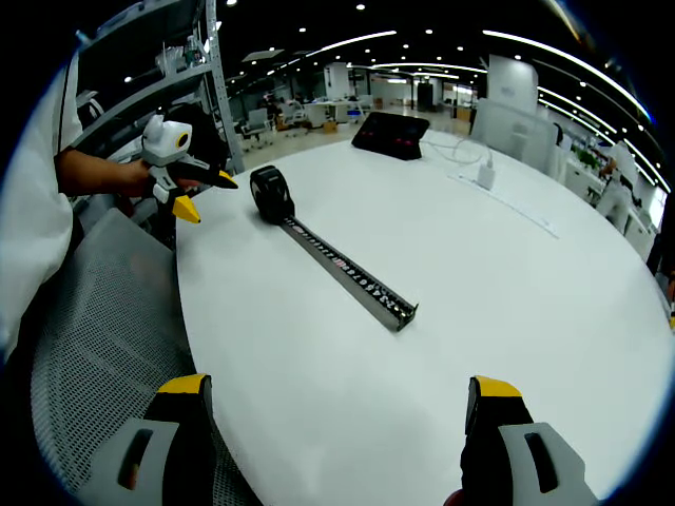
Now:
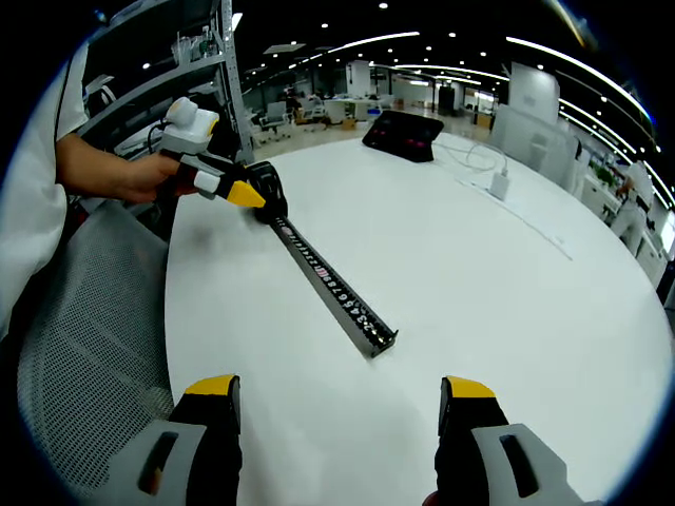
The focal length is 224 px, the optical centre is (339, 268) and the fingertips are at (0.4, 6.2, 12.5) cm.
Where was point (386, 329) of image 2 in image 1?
[406, 305]
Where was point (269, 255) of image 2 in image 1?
[283, 252]
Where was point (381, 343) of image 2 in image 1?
[404, 317]
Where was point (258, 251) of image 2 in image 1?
[272, 249]
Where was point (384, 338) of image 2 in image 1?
[406, 313]
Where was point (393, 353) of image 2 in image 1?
[415, 326]
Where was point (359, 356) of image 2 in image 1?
[384, 332]
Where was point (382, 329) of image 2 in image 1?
[403, 305]
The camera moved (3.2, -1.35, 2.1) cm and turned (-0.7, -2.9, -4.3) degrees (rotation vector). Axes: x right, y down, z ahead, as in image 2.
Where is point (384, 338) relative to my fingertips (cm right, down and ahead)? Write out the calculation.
In image 1: (406, 313)
Lens distortion: small
With the camera's turn undone = (406, 313) rotated by (0.7, 2.9, 4.3) degrees = (415, 316)
Disparity in x = 415 - 384 = 31 px
Pixels from centre = 415 - 339 = 76 px
Depth = (focal length · move right - pixels from centre · move ahead) / disparity = (224 · 3.2 - 76 · 2.1) / 31 = (716.8 - 159.6) / 31 = 557.2 / 31 = 18.0 cm
Right of the camera ≈ 3.8 cm
Down from the camera ≈ 6.0 cm
Offset = (right, down, depth) - fingertips = (3.8, 6.0, 18.0) - (0.4, 6.2, 12.5) = (3.4, -0.2, 5.5) cm
Between the fingers? no
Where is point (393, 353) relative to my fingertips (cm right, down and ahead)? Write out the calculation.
In image 1: (415, 326)
Lens distortion: small
With the camera's turn undone = (415, 326) rotated by (0.7, 2.9, 4.3) degrees = (423, 330)
Disparity in x = 423 - 393 = 30 px
Pixels from centre = 423 - 339 = 84 px
Depth = (focal length · move right - pixels from centre · move ahead) / disparity = (224 · 3.2 - 84 · 2.1) / 30 = (716.8 - 176.4) / 30 = 540.4 / 30 = 18.0 cm
Right of the camera ≈ 4.7 cm
Down from the camera ≈ 7.4 cm
Offset = (right, down, depth) - fingertips = (4.7, 7.4, 18.0) - (0.4, 6.2, 12.5) = (4.3, 1.2, 5.5) cm
Between the fingers? no
